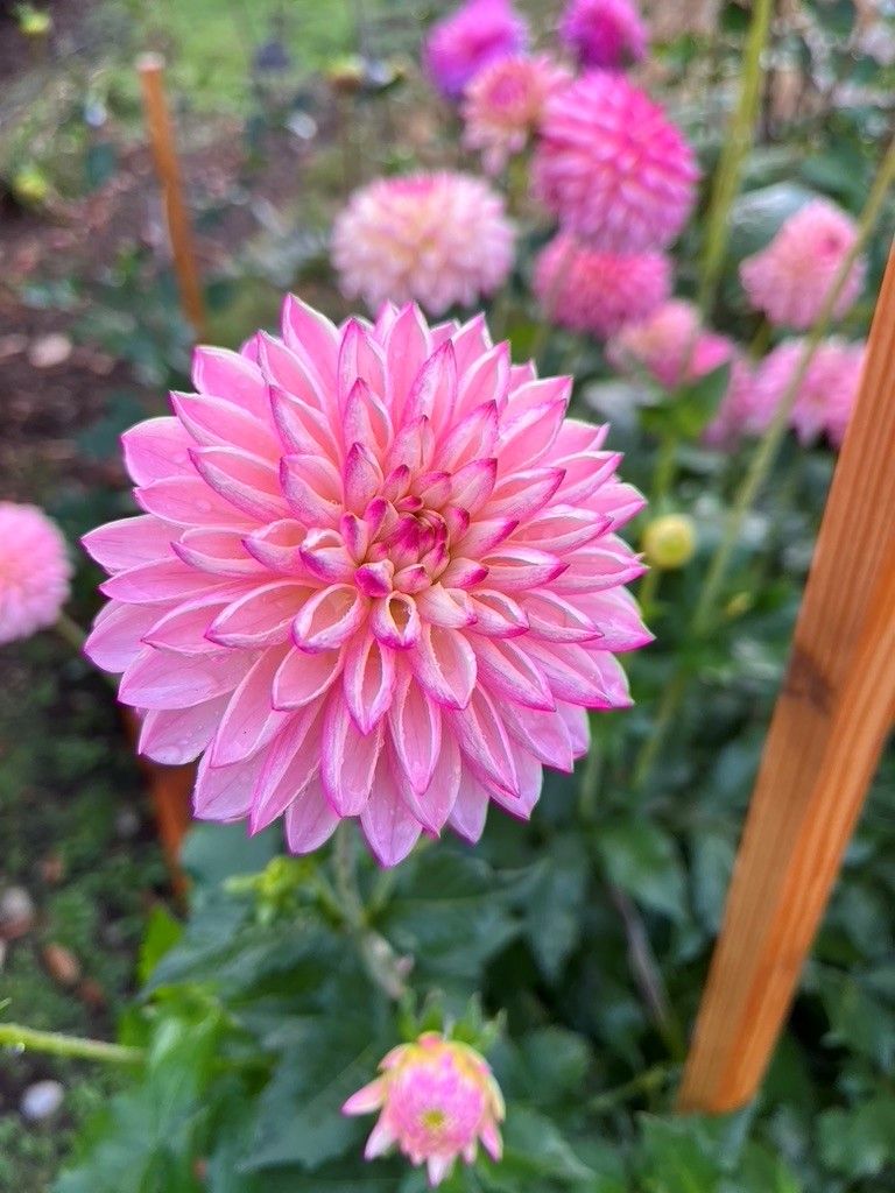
What's the straight distance from the pink pompon dahlia seen at (366, 579) over to the green leaf seen at (645, 865)? approx. 25 centimeters
The pink pompon dahlia seen at (366, 579) is how far from the camera? approx. 38 centimeters
Which lies at a shorter distance from the camera: the spot at (267, 762) or the green leaf seen at (645, 865)? the spot at (267, 762)
Tell me the distance from the viewpoint to the dahlia petal seen at (178, 679). approx. 38 centimeters
Which is further into the scene, the spot at (146, 803) or the spot at (431, 503)? the spot at (146, 803)
The spot at (873, 520) — depth? approx. 40 centimeters
How far does the spot at (146, 803) sit from the dahlia petal seen at (178, 679)? approx. 39 centimeters
